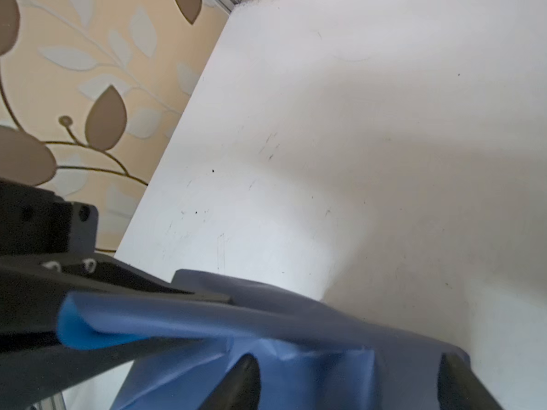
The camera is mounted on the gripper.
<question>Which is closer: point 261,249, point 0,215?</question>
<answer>It looks like point 0,215 is nearer.</answer>
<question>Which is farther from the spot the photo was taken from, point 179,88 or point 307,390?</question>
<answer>Point 179,88 lies farther out.</answer>
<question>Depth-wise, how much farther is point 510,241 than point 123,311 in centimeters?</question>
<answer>Estimated 6.4 cm.</answer>
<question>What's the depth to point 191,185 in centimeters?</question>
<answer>About 52.0 cm.</answer>
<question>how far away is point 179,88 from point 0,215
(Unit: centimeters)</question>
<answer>~60.5 cm</answer>
